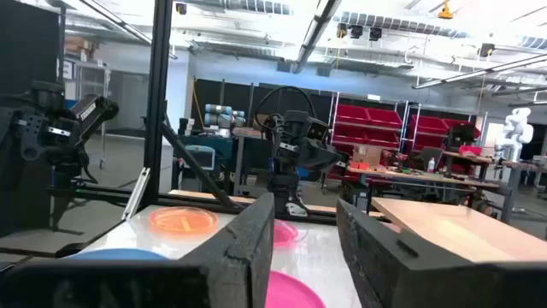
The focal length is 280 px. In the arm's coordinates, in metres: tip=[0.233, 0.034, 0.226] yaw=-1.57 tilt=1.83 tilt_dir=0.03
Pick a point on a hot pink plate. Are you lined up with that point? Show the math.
Hot pink plate: pixel (289, 294)
Going straight down, the gripper lands: below the image
Error right in the image ≈ 0.032 m
Error up in the image ≈ 0.275 m
Image right, in the arm's axes = (cos(yaw), sin(yaw)) = (cos(-1.57), sin(-1.57)) = (0.001, -1.000)
Image up, in the arm's axes = (-sin(yaw), cos(yaw)) = (1.000, 0.001)
Move = error right · image right + error up · image up = 0.032 · (0.001, -1.000) + 0.275 · (1.000, 0.001) = (0.275, -0.032) m
New position = tip + move = (0.233, 0.034) + (0.275, -0.032) = (0.508, 0.002) m
Length of the move = √(0.275² + (-0.032)²) = 0.277 m
Lined up (within 0.02 m)? 0.277 ≥ 0.02, so no
